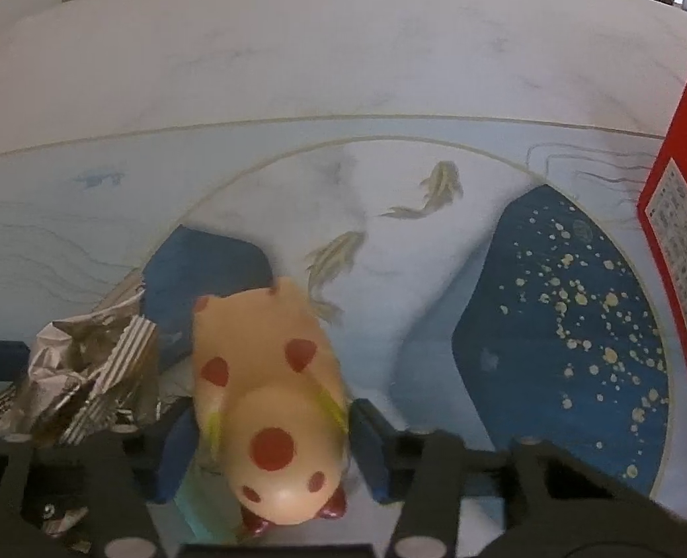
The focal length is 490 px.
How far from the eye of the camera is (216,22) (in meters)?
0.38

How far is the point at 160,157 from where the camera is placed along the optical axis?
0.897 feet

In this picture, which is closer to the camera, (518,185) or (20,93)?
(518,185)

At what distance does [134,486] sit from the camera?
0.222 ft

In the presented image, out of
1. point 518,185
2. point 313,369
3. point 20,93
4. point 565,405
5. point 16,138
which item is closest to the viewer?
point 313,369

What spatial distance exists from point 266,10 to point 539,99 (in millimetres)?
243

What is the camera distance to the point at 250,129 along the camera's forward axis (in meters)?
0.28

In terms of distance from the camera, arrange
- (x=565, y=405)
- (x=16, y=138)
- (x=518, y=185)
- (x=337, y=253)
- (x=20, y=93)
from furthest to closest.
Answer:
(x=20, y=93) > (x=16, y=138) > (x=518, y=185) > (x=337, y=253) > (x=565, y=405)

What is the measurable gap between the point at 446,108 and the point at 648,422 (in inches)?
8.22

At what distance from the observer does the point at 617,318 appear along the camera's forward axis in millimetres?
200

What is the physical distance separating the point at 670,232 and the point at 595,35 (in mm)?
254

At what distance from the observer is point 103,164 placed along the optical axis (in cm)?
27.4

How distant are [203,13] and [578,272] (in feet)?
1.24

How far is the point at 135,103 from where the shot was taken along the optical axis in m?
0.31

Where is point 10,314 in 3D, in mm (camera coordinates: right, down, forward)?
(-170, 17, 212)

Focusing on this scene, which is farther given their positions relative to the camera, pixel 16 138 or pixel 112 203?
pixel 16 138

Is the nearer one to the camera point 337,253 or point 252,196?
point 337,253

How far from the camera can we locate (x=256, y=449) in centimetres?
11.6

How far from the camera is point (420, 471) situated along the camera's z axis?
0.08 m

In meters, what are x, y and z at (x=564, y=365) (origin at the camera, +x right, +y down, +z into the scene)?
(0.093, 0.035, 0.189)

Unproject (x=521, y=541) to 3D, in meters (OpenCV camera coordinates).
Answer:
(0.026, 0.035, 0.058)

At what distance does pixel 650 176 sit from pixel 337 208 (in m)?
0.17

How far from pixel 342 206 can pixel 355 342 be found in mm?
75
